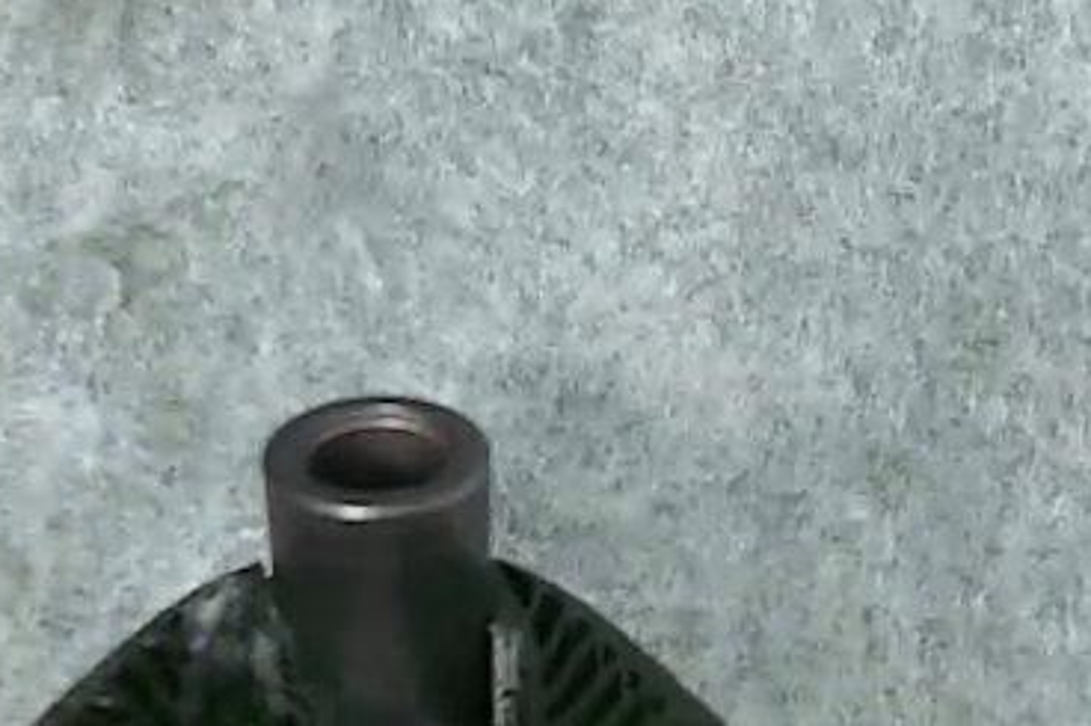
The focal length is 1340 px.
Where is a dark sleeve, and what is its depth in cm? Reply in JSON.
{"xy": [380, 594], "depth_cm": 11.4}
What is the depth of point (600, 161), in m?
0.18
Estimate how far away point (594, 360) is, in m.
0.17
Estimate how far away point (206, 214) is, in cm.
16.1
